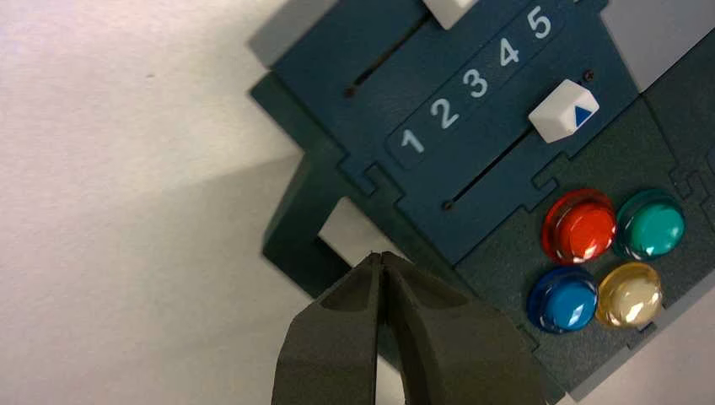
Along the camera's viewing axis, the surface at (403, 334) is 0.111m out.
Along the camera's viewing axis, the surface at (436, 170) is 0.135m out.
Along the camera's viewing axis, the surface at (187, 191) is 0.124m out.
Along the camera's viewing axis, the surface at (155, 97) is 0.115m out.
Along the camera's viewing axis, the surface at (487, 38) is 0.125m out.
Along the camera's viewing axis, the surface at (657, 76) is 0.141m out.
